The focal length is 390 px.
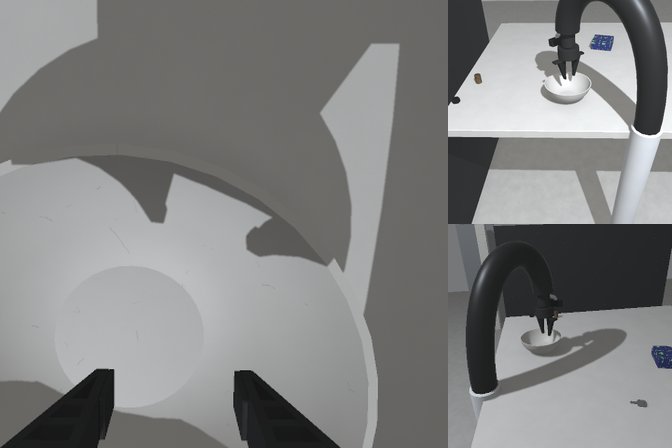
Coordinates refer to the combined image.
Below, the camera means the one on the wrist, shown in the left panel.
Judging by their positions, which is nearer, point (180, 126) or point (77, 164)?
point (77, 164)

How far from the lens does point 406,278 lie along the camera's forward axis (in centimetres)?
18.5

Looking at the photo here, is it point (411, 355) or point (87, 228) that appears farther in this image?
point (411, 355)

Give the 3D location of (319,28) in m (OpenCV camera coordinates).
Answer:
(0.039, -0.082, 0.163)

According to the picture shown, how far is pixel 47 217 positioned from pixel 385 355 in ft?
0.532

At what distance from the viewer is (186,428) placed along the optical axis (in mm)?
170

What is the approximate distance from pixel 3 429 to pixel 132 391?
0.052m

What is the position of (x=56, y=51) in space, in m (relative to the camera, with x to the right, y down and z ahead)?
(-0.068, -0.070, 0.148)

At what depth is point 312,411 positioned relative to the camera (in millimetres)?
146

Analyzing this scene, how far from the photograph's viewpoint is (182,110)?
15.9 centimetres

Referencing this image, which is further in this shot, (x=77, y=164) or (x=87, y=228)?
(x=87, y=228)

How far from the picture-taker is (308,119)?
16.8 centimetres

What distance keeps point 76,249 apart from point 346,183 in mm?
119

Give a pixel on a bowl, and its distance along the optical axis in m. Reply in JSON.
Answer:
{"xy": [85, 299], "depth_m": 0.161}

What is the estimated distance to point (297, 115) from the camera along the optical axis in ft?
0.548

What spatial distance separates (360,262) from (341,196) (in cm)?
3.1

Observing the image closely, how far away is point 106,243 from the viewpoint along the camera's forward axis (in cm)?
15.6

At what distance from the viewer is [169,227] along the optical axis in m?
0.151
